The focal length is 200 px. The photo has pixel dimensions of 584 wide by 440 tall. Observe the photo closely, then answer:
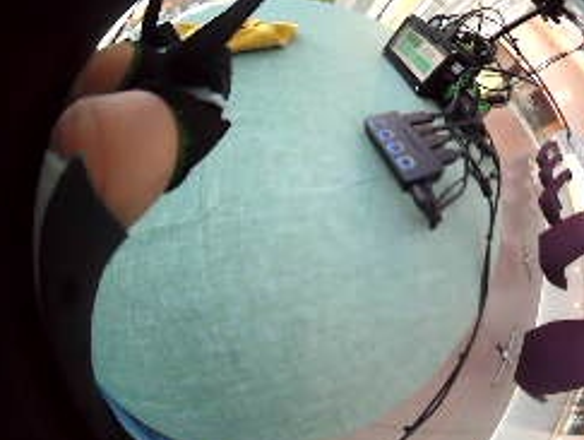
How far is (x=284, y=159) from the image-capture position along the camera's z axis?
0.530 ft

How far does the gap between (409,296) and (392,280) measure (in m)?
0.024

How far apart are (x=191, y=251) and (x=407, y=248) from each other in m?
0.176

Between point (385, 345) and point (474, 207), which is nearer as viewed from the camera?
point (385, 345)

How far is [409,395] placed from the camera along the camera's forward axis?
10.9cm

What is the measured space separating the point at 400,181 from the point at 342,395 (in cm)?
18.1

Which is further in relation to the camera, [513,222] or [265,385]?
[513,222]

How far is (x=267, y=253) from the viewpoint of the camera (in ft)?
0.454

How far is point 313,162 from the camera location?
0.538 feet

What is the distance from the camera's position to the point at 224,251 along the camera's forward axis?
13.6 cm

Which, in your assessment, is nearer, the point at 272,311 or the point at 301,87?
the point at 272,311

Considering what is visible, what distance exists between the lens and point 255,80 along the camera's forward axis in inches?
7.57

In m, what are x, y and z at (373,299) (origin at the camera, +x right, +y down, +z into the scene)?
(0.061, 0.062, 0.135)

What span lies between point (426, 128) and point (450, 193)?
0.088 m

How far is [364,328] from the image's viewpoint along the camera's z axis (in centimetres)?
12.8

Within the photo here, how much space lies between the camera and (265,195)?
0.151 m

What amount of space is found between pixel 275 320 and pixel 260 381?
1.91 inches

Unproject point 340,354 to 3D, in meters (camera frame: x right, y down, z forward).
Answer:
(0.030, 0.100, 0.120)

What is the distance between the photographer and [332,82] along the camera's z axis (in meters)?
0.205

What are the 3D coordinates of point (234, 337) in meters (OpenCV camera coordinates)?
(-0.044, 0.078, 0.118)

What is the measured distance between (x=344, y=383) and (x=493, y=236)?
0.925 feet
